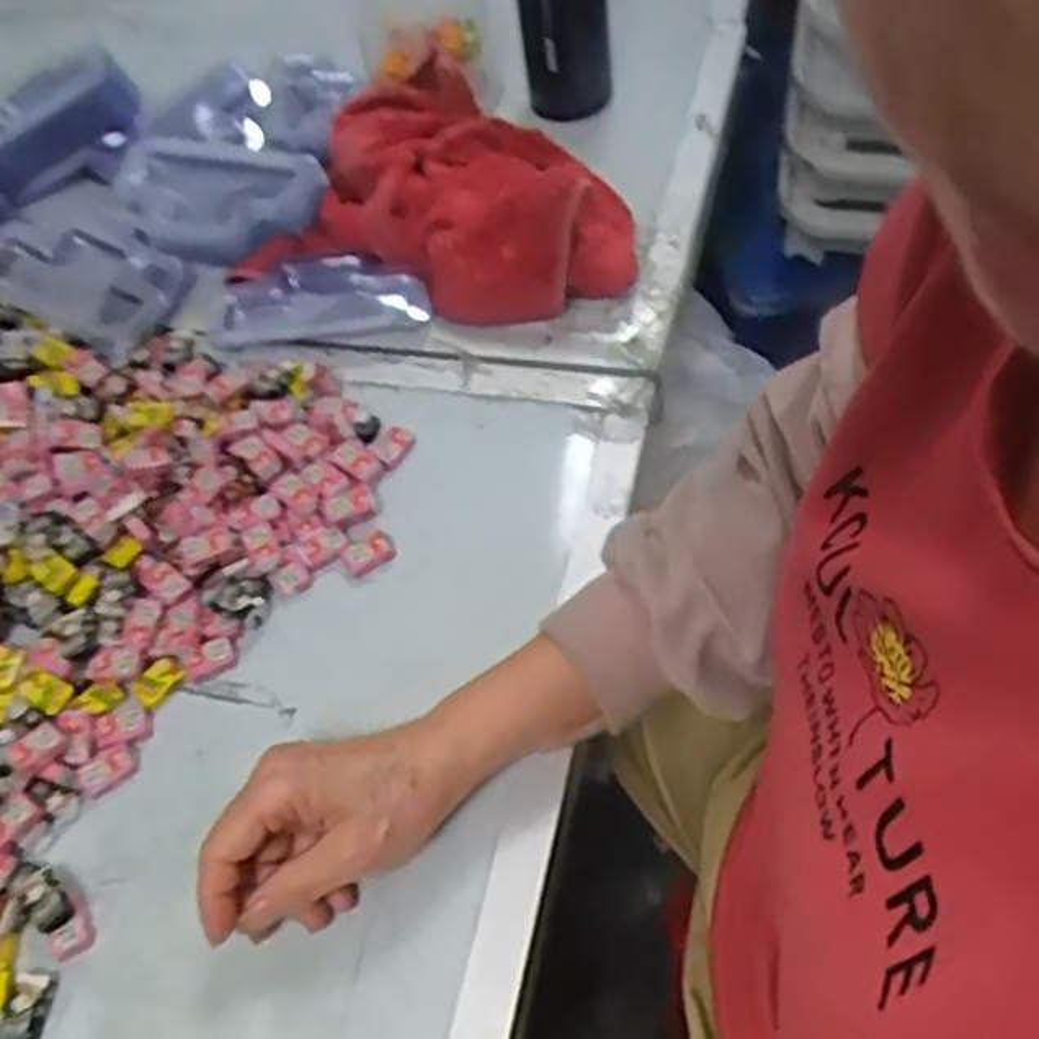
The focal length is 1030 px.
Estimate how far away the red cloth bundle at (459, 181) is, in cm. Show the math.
Edges: (238, 265), (634, 227)
Real span ≈ 26.1 cm
Span in pixels = √((634 − 238)² + (265 − 227)²) = 398 px
Depth = focal length × real span ÷ span in pixels = 1030 × 26.1 ÷ 398 = 67.5 cm
